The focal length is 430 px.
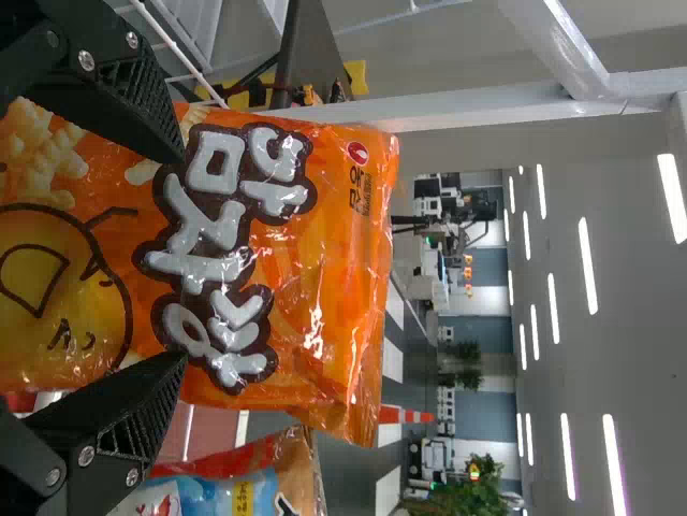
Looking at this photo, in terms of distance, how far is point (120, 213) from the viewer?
172 mm

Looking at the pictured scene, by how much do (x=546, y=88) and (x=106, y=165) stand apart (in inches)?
8.47

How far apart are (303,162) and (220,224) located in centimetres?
5.0

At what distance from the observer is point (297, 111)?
25.2 centimetres

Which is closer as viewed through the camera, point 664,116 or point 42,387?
point 42,387

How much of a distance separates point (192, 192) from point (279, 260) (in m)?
0.047

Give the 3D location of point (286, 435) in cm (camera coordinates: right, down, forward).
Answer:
(-2.9, 8.4, 19.7)

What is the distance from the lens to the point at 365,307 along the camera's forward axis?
7.92 inches

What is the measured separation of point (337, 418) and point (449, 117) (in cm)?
16.9

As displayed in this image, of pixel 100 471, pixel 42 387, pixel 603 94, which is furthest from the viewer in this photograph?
pixel 603 94

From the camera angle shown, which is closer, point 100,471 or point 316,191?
point 100,471

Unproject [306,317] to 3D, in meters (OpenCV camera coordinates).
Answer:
(-0.019, 0.028, 0.188)

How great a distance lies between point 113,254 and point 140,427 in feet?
0.262

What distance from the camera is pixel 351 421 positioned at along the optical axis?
19.4cm

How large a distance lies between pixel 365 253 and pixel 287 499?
0.370 feet

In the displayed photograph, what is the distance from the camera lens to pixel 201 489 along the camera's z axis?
16.8 centimetres

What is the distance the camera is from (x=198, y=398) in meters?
0.191

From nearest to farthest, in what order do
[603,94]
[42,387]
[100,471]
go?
[100,471], [42,387], [603,94]

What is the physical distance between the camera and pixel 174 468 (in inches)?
7.07

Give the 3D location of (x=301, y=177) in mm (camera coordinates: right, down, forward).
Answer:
(-22, -36, 198)

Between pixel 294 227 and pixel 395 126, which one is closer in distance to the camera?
pixel 294 227

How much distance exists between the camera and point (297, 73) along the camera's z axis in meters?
1.124

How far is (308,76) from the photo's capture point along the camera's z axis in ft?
3.902
